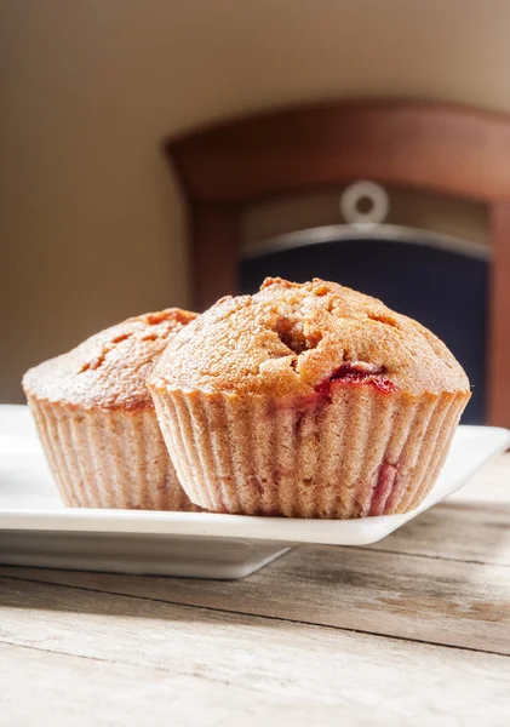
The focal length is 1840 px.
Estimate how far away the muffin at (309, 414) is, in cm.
37.7
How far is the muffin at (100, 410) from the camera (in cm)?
41.9
